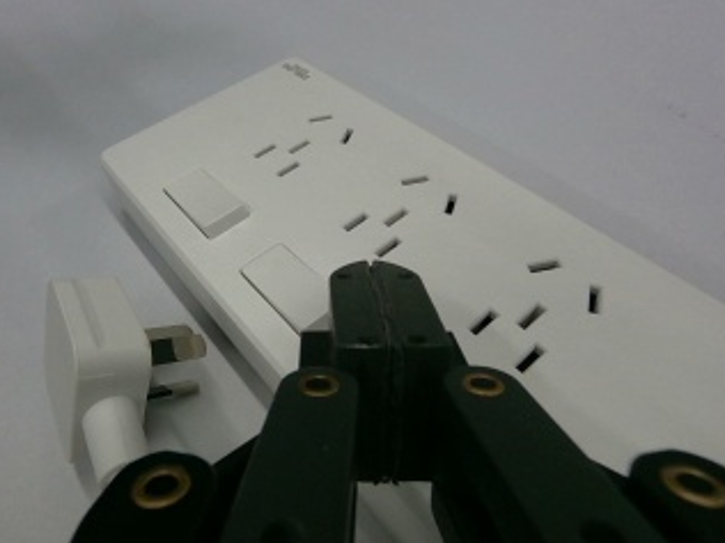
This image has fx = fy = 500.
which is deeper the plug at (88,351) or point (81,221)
Point (81,221) is more distant.
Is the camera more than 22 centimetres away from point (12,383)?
no
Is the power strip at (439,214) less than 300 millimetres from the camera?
yes
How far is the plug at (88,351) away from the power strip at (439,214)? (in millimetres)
roughly 92 millimetres
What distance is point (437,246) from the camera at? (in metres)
0.130 metres, roughly.
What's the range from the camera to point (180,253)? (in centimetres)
Looks like 13.4 centimetres.
